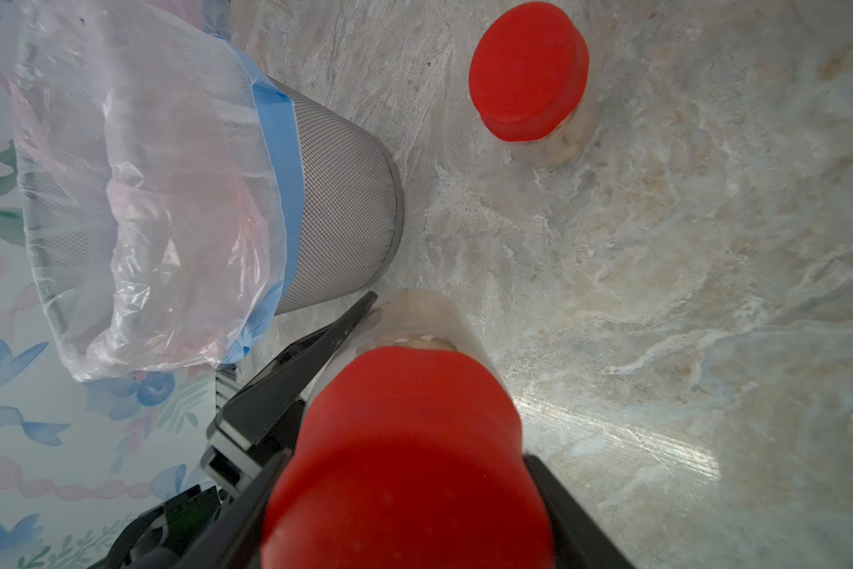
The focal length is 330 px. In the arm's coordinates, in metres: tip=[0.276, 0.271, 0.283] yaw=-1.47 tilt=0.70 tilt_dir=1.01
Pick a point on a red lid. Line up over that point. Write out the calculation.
Red lid: pixel (532, 55)
Spot straight below the gripper: (567, 326)
Error right in the picture ~ -0.005 m
Error up in the picture ~ 0.173 m
Picture right, in the arm's axes = (cos(yaw), sin(yaw)) = (cos(-1.47), sin(-1.47)) = (0.101, -0.995)
Picture up, in the arm's axes = (-sin(yaw), cos(yaw)) = (0.995, 0.101)
Move = error right * picture right + error up * picture up = -0.005 * (0.101, -0.995) + 0.173 * (0.995, 0.101) = (0.172, 0.022) m
Target = tip + move = (0.276, 0.271) + (0.172, 0.022) = (0.448, 0.293) m
Length of the move = sqrt(0.172**2 + 0.022**2) = 0.173 m
Lined up before moving (within 0.02 m)? 0.173 >= 0.02, so no
